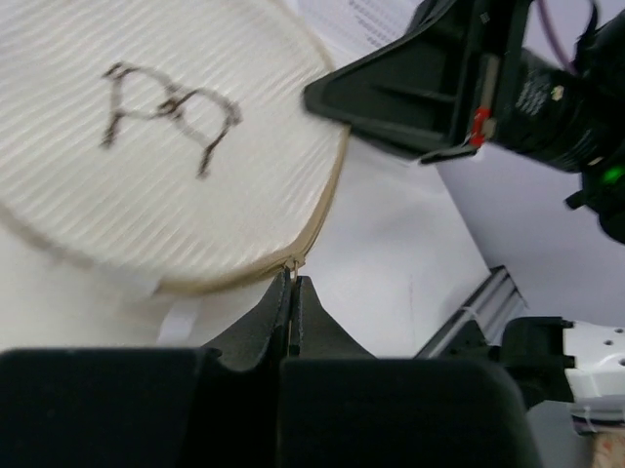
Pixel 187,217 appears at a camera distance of 15.0 centimetres.
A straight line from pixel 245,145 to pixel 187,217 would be 4.4 centimetres long.
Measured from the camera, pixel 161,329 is 30.1 centimetres away.
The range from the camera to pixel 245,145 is 17.0 centimetres.
